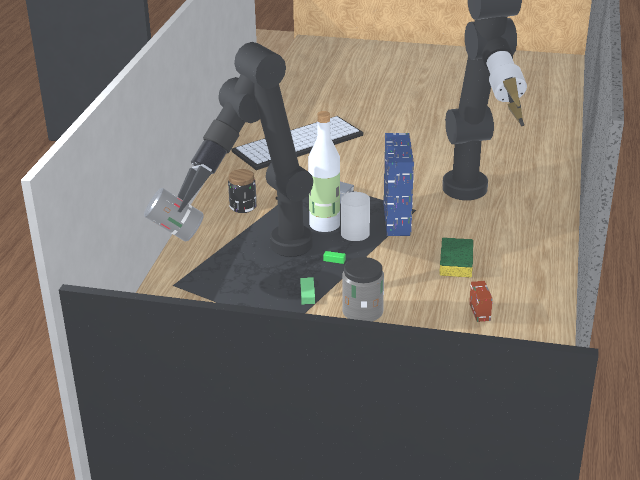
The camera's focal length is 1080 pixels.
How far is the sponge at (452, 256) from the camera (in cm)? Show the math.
Physical size ≈ 7.1 cm
Edge pixels: (441, 256), (472, 258)
Size in the image = sqrt((472 - 441)^2 + (258 - 256)^2) = 31 px
Distance = focal length * physical size / size in the image = 1080 * 7.1 / 31 = 247.4 cm
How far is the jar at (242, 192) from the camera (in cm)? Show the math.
Physical size ≈ 10.8 cm
Edge pixels: (241, 169), (243, 212)
Size in the image = sqrt((243 - 241)^2 + (212 - 169)^2) = 43 px
Distance = focal length * physical size / size in the image = 1080 * 10.8 / 43 = 271.3 cm
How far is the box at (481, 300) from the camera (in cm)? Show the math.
Physical size ≈ 8.7 cm
Edge pixels: (481, 281), (481, 321)
Size in the image = 321 - 281 = 40 px
Distance = focal length * physical size / size in the image = 1080 * 8.7 / 40 = 234.9 cm
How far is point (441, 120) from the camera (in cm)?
316.2
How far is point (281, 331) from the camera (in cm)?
199.6
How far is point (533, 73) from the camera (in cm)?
343.8
